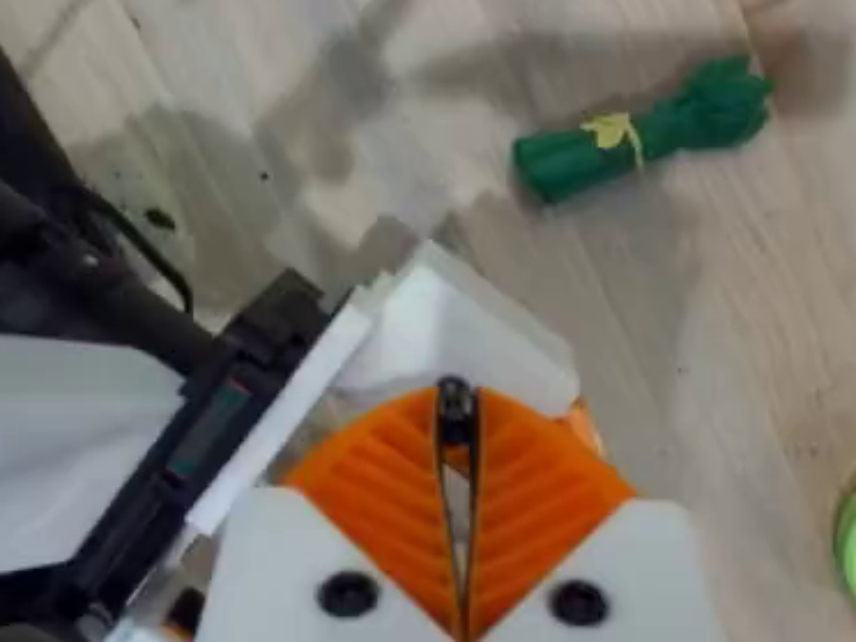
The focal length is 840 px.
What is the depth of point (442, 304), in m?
0.198
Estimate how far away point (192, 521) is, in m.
0.208
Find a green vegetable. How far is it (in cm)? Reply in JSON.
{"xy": [640, 132], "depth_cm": 33.4}
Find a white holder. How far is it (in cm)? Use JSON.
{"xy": [468, 323], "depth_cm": 20.0}
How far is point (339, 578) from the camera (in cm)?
13.5
